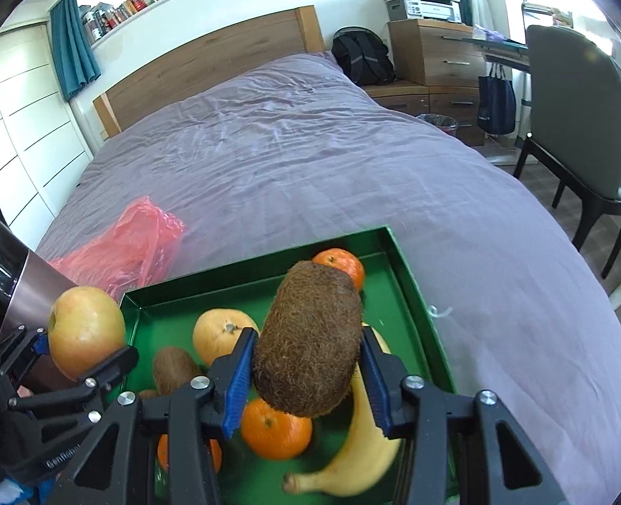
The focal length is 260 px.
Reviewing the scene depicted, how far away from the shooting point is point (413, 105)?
1.194m

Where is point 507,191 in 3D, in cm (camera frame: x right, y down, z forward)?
(27.0, -8.8, 27.2)

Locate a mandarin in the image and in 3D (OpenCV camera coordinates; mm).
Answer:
[276, 432], at (-19, 100, 119)

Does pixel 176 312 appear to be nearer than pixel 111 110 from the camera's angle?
Yes

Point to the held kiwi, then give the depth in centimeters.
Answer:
(310, 338), 9.3 centimeters

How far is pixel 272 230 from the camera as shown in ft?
0.947

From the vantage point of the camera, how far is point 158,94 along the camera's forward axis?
120.8 cm

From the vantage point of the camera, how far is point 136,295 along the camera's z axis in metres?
0.244

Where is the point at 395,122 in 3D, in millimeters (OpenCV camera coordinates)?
(190, -295, 510)

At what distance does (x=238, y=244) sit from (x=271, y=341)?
0.670ft

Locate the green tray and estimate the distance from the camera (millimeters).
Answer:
[410,287], 179 millimeters

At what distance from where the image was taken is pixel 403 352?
0.547 feet

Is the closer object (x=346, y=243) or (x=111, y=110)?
(x=346, y=243)

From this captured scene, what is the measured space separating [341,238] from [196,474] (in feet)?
0.669

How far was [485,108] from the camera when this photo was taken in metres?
0.976

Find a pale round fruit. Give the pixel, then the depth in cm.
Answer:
(224, 336), 16.8 cm

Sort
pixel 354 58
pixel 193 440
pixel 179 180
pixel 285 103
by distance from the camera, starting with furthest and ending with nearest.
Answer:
pixel 354 58 → pixel 285 103 → pixel 179 180 → pixel 193 440

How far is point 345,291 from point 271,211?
9.09 inches

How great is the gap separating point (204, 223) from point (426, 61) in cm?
143.5

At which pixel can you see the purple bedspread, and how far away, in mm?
[314, 161], 399 mm

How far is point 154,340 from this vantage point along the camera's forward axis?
8.75 inches

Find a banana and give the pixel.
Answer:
(356, 455)

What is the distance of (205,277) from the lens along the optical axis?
236mm
